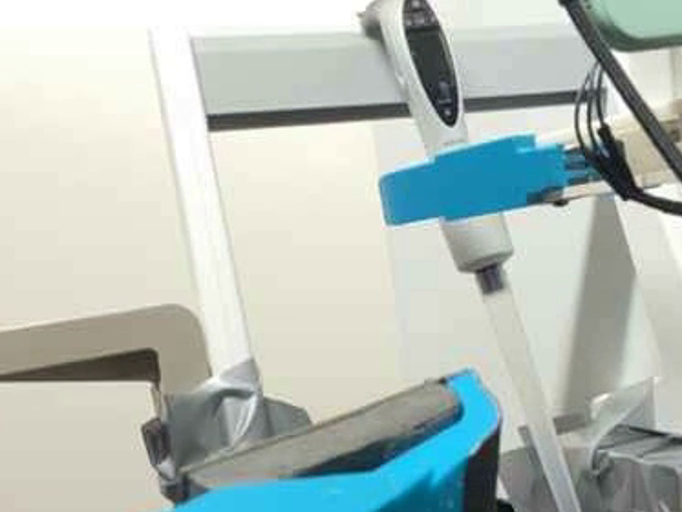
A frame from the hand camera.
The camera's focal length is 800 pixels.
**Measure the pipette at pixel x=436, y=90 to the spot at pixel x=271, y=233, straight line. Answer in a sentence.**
Between the pipette at pixel x=436, y=90 and the spot at pixel x=271, y=233, the distance is 63.2 cm.

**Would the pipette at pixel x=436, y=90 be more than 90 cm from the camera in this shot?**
Nope

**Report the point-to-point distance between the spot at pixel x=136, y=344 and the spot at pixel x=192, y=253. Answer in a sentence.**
The segment joining the spot at pixel x=136, y=344 and the spot at pixel x=192, y=253 has a length of 5.4 cm.

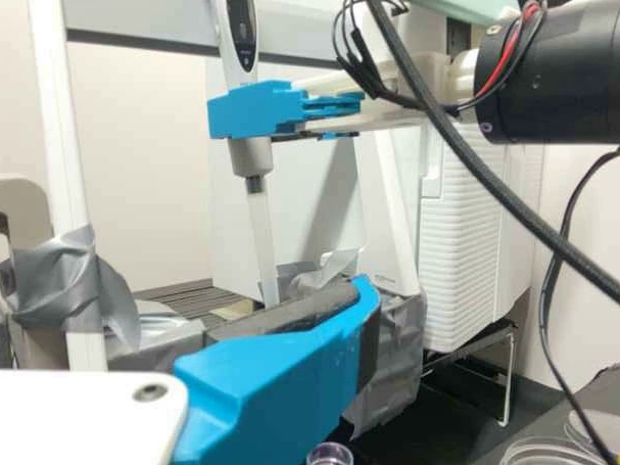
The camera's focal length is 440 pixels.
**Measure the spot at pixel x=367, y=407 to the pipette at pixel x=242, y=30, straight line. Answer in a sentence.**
Between the spot at pixel x=367, y=407 and the pipette at pixel x=242, y=30, the distance is 33.9 cm.

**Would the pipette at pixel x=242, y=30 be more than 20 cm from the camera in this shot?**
Yep

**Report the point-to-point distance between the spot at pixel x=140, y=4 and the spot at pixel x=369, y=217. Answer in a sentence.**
The segment joining the spot at pixel x=140, y=4 and the spot at pixel x=369, y=217 has a length of 26.4 cm.

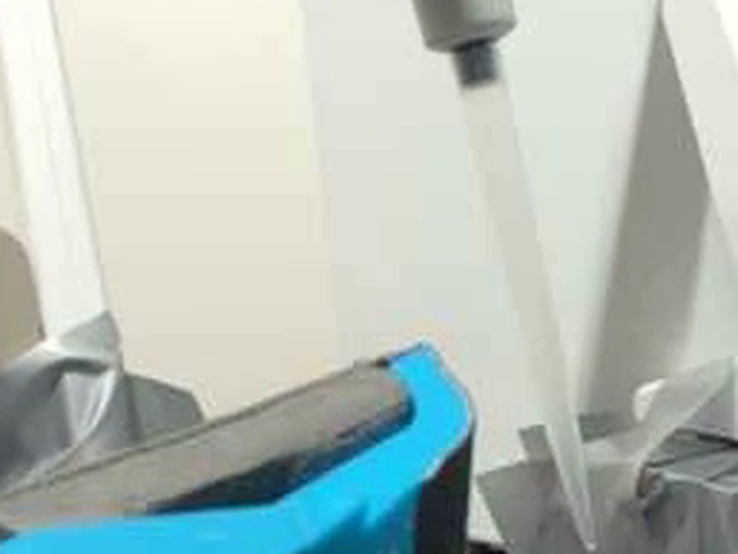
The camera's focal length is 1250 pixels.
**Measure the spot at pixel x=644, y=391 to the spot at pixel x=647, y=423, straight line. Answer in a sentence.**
Between the spot at pixel x=644, y=391 and the spot at pixel x=647, y=423, the distance is 4.1 cm.

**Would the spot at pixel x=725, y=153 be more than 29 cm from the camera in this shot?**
Yep

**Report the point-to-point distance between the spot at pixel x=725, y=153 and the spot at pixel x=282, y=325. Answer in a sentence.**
The segment joining the spot at pixel x=725, y=153 and the spot at pixel x=282, y=325 has a length of 62.0 cm.

